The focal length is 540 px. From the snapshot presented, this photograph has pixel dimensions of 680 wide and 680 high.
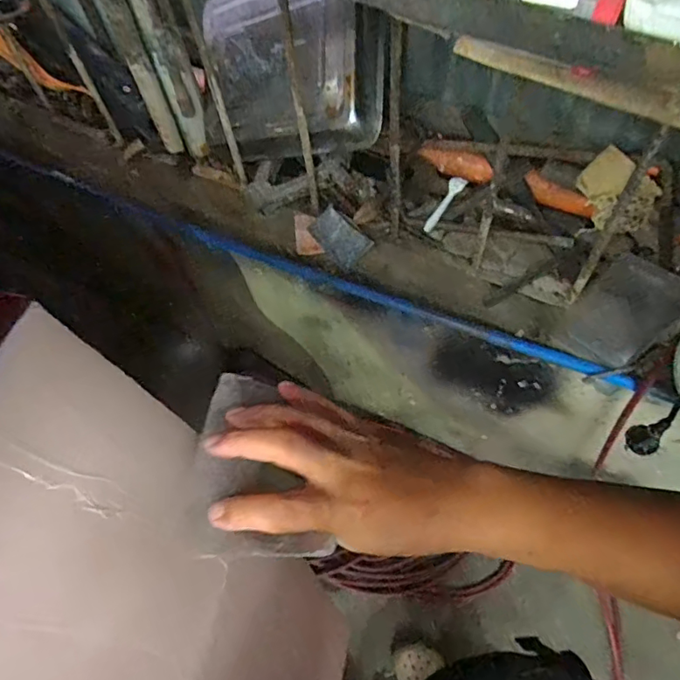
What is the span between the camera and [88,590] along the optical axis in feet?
0.99

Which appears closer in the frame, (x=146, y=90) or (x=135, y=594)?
(x=135, y=594)

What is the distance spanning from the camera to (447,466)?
14.38 inches

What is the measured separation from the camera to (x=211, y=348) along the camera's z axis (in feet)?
5.01

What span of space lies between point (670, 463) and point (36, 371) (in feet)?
3.31

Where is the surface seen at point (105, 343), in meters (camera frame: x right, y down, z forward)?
(-0.659, 0.009, 1.517)

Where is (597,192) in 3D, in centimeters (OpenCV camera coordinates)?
(40.1, -23.0, 84.2)

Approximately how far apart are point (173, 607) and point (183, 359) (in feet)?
4.21

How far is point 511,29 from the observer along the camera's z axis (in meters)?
0.31

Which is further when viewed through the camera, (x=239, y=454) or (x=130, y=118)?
(x=130, y=118)

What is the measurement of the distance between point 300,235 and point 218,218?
243 millimetres

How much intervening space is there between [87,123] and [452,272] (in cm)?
81.6

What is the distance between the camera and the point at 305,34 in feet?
2.56

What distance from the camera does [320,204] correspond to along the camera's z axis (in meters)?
0.96

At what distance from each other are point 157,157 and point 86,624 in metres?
1.00

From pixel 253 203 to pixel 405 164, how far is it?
0.29 m

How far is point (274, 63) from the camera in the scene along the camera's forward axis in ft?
2.86

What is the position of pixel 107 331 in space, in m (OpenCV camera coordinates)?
(-0.652, -0.023, 1.512)

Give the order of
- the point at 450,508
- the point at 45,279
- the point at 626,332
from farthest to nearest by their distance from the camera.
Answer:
1. the point at 45,279
2. the point at 626,332
3. the point at 450,508

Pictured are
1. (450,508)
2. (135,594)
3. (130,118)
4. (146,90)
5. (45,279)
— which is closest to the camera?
(135,594)

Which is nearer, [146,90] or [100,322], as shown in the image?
[146,90]

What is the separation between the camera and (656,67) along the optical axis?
29.3 cm

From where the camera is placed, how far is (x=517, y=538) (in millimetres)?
360
